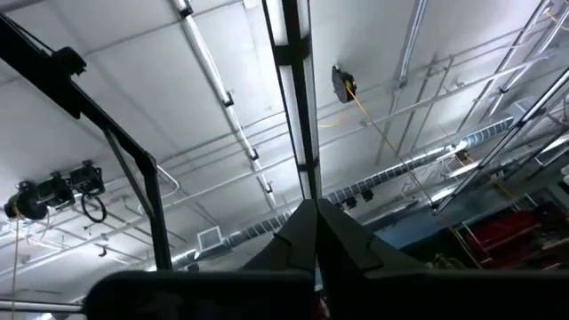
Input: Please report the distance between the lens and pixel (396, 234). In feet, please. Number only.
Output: 15.8
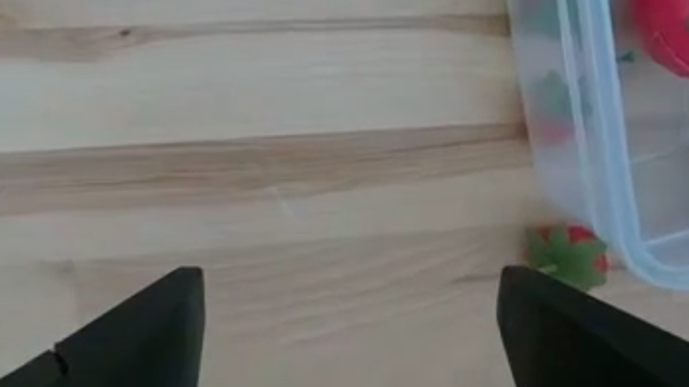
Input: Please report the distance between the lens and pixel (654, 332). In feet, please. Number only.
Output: 0.3
